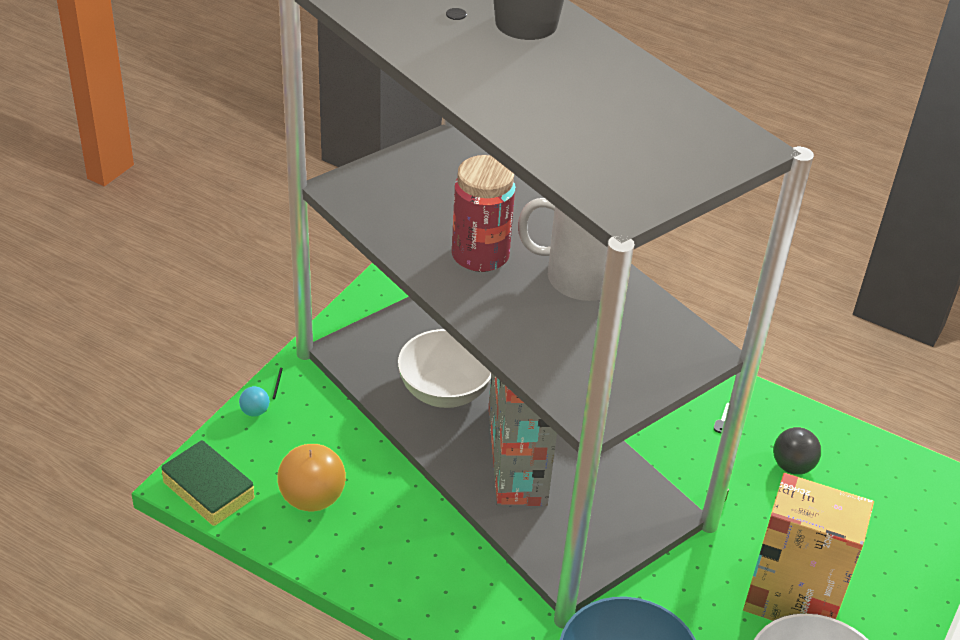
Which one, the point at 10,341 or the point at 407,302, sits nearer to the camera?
the point at 407,302

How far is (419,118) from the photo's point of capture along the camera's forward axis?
10.591 feet

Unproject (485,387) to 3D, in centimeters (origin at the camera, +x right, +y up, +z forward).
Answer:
(0.7, -8.1, 171.5)

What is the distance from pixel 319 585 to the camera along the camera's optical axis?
61.21 inches

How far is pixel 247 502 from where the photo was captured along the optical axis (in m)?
1.631

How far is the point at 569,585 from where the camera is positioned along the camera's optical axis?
1.478 metres

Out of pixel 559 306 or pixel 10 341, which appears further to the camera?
pixel 10 341

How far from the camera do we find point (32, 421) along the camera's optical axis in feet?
8.583

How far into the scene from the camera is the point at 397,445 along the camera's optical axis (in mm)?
1702

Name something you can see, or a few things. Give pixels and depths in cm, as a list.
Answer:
- ball [797,450]: 167.1 cm
- box [808,550]: 146.0 cm

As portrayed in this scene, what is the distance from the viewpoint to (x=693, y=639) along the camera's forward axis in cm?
148.1

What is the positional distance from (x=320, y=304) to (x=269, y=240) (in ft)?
0.761

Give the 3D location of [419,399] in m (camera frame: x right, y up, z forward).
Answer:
(-0.073, -0.096, 1.719)

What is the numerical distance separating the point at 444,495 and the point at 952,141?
55.44 inches

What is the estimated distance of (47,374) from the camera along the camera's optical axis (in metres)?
2.706

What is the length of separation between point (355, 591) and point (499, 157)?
0.543 m

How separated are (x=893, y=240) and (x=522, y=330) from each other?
1.528 meters
